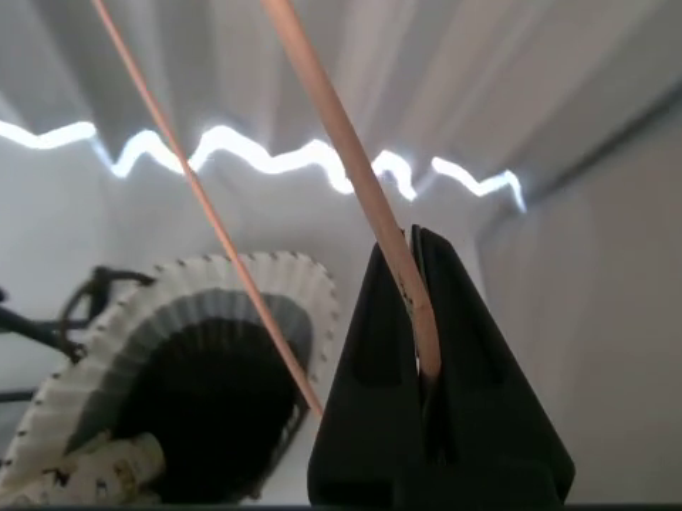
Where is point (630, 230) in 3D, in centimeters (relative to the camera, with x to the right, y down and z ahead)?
(59.1, -5.1, 90.0)

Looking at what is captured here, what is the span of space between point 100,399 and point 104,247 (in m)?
0.443

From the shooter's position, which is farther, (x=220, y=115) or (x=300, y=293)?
(x=220, y=115)

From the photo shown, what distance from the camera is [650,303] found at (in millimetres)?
840

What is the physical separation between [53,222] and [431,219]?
3.155ft

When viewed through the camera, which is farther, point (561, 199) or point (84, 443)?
point (561, 199)

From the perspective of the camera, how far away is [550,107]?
103.2 cm

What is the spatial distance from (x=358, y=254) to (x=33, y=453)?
814mm

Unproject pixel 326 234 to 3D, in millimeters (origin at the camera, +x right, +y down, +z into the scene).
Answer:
(-39, -56, 1250)

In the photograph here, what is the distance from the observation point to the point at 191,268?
700 mm

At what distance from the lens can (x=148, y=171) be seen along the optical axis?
1182 mm

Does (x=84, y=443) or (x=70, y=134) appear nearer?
(x=84, y=443)

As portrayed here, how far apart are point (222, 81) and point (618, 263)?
924mm

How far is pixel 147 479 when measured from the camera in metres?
0.835

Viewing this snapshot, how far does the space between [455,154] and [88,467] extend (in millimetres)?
1058

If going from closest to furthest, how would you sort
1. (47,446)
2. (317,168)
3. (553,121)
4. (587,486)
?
(47,446) < (587,486) < (553,121) < (317,168)

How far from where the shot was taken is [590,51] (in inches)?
34.22

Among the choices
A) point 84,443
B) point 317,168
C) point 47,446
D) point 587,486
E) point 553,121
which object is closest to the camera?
point 47,446

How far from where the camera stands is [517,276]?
47.06 inches

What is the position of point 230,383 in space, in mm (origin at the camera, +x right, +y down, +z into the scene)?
(-248, 291, 1057)

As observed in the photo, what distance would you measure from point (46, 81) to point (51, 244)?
35.8 cm

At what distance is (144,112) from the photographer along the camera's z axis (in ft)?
3.463

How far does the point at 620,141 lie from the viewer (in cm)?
96.0
